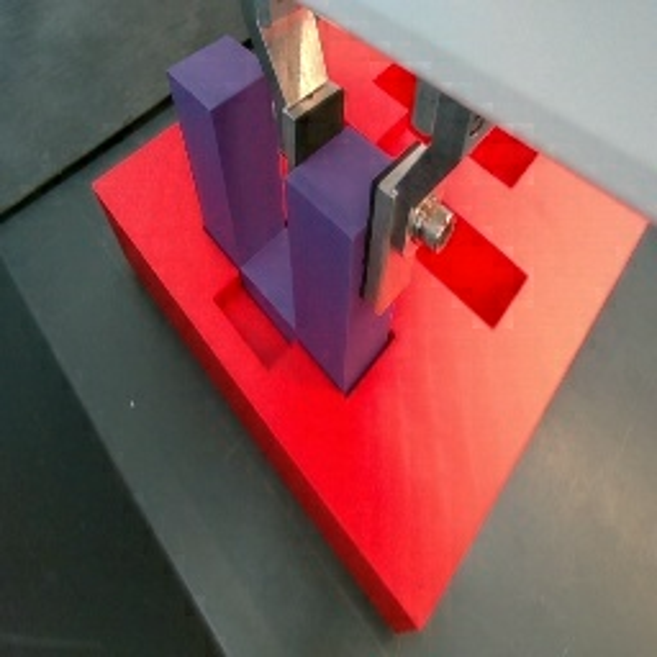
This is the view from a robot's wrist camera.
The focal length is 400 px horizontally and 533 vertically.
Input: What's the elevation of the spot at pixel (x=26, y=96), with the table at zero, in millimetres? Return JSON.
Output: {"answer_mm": 37}
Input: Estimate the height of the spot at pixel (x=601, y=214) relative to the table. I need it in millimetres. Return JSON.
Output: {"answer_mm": 53}
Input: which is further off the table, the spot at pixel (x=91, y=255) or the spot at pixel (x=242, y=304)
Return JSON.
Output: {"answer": "spot at pixel (x=242, y=304)"}
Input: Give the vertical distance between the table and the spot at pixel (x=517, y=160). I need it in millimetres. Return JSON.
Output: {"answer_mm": 42}
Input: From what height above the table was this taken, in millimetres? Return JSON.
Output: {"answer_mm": 211}
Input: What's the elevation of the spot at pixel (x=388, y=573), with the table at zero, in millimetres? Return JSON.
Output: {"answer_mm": 53}
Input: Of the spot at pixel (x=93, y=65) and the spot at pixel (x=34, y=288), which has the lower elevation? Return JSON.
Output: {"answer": "spot at pixel (x=34, y=288)"}
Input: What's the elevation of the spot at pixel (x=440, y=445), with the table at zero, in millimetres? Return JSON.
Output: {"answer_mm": 53}
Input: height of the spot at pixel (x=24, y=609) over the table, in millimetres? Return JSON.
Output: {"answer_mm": 76}
